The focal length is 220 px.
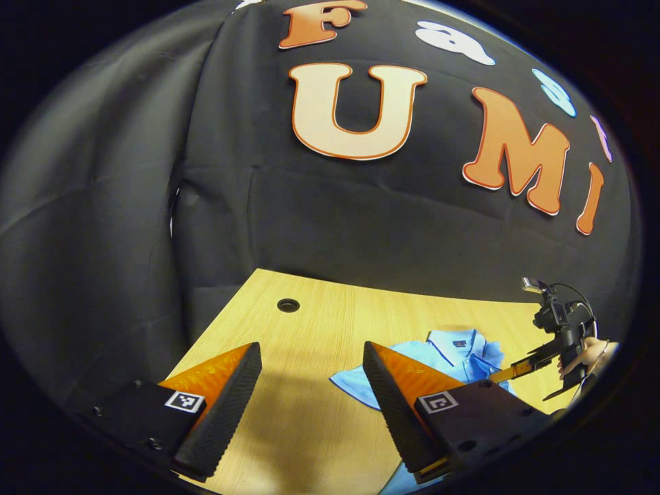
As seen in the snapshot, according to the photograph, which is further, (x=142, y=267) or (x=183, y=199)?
(x=183, y=199)

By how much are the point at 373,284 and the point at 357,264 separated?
66 millimetres

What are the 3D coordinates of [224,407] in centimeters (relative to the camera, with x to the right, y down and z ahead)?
(-4.6, 8.2, 6.5)

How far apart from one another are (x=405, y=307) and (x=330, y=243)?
8.78 inches

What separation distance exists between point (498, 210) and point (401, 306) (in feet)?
0.995

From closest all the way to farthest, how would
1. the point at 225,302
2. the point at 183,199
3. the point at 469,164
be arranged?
the point at 469,164
the point at 183,199
the point at 225,302

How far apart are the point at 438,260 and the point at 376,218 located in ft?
0.541

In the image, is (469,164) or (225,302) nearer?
(469,164)

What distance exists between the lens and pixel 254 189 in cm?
41.5

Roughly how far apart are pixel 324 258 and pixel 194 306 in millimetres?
352

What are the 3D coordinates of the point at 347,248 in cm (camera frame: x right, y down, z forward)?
(3.5, 0.2, 44.0)

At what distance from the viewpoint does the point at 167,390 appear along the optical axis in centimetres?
5.7

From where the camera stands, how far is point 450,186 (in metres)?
0.344

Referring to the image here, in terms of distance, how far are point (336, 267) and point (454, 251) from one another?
249 millimetres

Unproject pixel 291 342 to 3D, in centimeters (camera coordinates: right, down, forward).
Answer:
(-5.6, 16.0, 29.5)

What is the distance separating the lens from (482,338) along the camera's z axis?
321mm

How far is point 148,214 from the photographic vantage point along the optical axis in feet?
1.016

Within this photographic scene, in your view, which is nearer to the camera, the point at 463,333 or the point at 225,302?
the point at 463,333

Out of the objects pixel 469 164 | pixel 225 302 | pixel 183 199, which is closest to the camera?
pixel 469 164

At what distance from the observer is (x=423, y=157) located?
0.337m

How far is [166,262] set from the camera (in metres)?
0.364

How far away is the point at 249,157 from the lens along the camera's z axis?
0.392 meters

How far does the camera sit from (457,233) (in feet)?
1.237
